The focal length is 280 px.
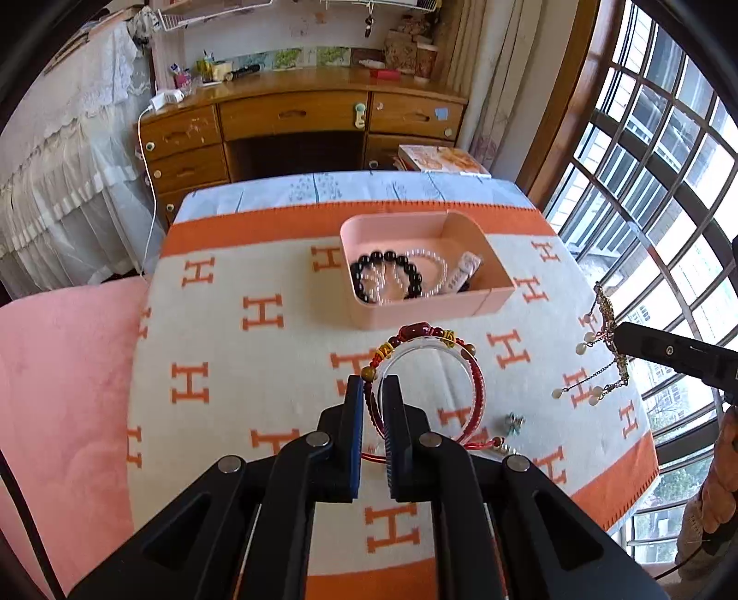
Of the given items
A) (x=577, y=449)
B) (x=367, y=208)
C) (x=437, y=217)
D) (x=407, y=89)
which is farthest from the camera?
(x=407, y=89)

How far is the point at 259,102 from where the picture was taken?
2.194 ft

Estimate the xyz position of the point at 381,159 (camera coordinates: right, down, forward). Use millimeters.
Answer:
(53, -565, 933)

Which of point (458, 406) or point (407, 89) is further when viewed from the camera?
point (407, 89)

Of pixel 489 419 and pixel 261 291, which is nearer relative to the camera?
pixel 489 419

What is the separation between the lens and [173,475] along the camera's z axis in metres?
0.19

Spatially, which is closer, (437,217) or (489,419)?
(489,419)

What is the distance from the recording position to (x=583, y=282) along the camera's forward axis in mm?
374

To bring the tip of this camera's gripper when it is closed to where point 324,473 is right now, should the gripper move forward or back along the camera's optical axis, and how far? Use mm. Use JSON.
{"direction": "back", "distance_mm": 61}

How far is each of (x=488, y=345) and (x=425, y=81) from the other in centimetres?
107.4

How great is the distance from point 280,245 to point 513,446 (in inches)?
14.17

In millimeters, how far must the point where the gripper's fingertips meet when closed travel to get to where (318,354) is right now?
153

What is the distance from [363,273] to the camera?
1.071 feet

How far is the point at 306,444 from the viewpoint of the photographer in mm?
75

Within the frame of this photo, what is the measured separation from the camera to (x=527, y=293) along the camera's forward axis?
34.5cm

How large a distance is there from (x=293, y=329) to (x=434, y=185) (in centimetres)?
36.3

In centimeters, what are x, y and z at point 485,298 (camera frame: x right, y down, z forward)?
(12.6, -1.6, 28.6)

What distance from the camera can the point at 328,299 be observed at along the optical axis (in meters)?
0.31

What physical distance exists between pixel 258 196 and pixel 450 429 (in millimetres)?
427

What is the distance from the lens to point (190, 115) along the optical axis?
2.041 ft

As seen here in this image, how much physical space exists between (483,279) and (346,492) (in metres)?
0.32

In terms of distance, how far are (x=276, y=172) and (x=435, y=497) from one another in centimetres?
126.8

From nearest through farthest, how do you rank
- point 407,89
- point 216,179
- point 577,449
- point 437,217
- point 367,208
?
point 577,449
point 437,217
point 367,208
point 407,89
point 216,179

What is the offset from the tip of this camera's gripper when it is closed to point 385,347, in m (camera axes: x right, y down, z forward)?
(0.009, -0.019, 0.000)

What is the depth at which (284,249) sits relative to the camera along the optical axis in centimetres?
34.7

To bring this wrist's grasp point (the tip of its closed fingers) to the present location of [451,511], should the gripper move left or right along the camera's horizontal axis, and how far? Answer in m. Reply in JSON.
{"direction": "right", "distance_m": 0.020}

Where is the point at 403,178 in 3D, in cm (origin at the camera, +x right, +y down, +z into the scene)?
(6.6, -24.4, 47.0)
